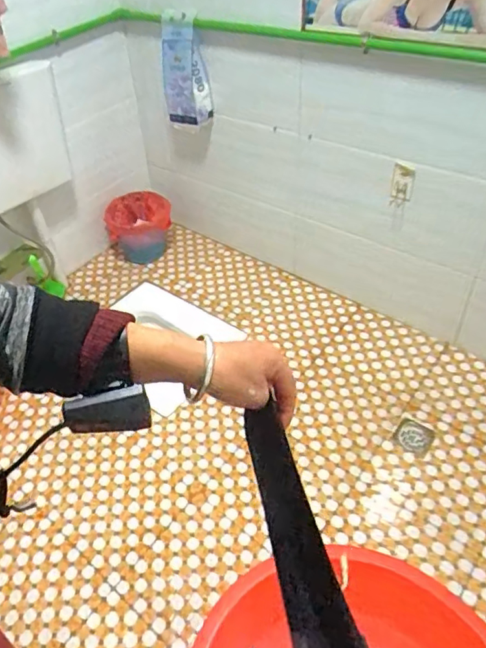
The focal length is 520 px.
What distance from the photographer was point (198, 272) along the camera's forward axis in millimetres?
1997

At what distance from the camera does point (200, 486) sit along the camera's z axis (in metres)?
1.41

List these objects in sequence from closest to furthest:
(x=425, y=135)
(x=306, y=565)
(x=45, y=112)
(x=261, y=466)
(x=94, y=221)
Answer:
1. (x=306, y=565)
2. (x=261, y=466)
3. (x=425, y=135)
4. (x=45, y=112)
5. (x=94, y=221)

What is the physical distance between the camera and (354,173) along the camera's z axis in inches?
63.26

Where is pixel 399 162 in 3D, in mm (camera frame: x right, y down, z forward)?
(425, -452, 1449)

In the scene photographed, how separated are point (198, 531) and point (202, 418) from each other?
1.059ft

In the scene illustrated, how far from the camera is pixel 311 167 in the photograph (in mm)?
1684

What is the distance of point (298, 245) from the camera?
1918 mm

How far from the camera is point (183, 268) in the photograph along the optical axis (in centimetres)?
203.1

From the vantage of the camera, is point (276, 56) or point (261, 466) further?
point (276, 56)

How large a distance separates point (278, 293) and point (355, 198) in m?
0.45

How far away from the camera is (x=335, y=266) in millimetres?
1868

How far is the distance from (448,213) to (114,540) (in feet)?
4.11

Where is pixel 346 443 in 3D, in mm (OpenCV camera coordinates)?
(276, 323, 1507)

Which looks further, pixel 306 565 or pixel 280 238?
pixel 280 238

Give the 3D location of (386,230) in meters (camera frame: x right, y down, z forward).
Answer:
(0.445, -0.303, 1.673)

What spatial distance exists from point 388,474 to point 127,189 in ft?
4.55

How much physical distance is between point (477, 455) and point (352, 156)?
2.936 feet

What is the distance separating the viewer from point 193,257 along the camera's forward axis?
6.798 ft

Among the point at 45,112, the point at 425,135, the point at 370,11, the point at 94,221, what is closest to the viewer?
the point at 370,11

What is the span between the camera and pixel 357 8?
124.5 centimetres

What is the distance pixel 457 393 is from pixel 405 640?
27.66 inches

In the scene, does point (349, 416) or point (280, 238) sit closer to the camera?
point (349, 416)
